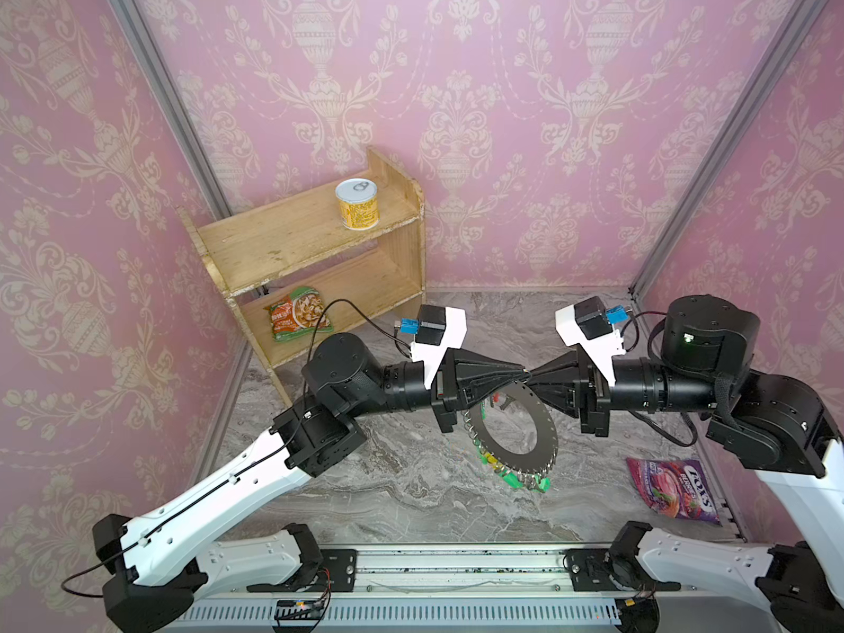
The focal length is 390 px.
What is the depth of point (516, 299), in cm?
121.7
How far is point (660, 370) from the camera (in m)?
0.42
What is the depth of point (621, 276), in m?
1.24
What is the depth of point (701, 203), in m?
1.00
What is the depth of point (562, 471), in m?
0.87
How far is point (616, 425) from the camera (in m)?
0.94
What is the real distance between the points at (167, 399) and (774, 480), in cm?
100.0
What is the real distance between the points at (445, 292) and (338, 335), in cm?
85.4
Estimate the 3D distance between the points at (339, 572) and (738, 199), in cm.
115.5
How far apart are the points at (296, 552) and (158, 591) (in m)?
0.26
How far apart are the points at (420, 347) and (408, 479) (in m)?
0.57
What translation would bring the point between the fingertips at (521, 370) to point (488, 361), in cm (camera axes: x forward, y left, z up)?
-0.6, 3.8, 1.1
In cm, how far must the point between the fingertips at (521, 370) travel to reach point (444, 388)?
9.6
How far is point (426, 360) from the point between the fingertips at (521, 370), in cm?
10.8
